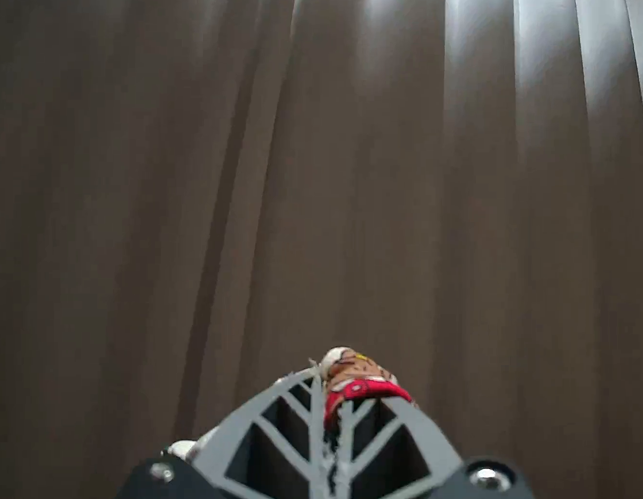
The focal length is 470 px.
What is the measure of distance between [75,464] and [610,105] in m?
1.56

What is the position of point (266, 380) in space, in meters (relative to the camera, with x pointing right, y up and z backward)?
(-0.099, -0.234, -0.837)

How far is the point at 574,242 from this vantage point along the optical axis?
3.648ft

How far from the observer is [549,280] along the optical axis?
3.583 ft

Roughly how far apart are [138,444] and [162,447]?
0.128 ft

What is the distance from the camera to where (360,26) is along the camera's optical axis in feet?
3.58

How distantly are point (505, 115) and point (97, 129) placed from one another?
948mm

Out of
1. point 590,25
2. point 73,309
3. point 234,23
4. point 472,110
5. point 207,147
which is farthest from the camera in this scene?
point 590,25

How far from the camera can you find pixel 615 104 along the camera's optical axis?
49.94 inches

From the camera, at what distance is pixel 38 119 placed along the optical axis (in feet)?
2.72

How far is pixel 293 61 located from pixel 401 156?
31.4 centimetres

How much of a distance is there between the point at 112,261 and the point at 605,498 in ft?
3.93

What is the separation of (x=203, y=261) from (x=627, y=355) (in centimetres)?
102.0

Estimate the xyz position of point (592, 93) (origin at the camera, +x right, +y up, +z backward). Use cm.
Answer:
(80.4, 46.6, -130.7)

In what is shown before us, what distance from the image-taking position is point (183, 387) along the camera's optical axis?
0.79 metres

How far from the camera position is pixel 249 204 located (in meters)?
0.88

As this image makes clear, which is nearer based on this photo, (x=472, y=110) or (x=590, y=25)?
(x=472, y=110)

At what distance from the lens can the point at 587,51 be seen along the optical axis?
1.35m

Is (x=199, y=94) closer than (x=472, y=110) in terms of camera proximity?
Yes

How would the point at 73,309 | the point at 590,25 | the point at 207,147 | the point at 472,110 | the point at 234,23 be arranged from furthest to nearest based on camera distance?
the point at 590,25 → the point at 472,110 → the point at 234,23 → the point at 207,147 → the point at 73,309

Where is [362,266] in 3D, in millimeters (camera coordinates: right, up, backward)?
(84, -35, -968)

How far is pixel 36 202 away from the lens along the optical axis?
2.647ft

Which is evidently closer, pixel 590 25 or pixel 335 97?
pixel 335 97
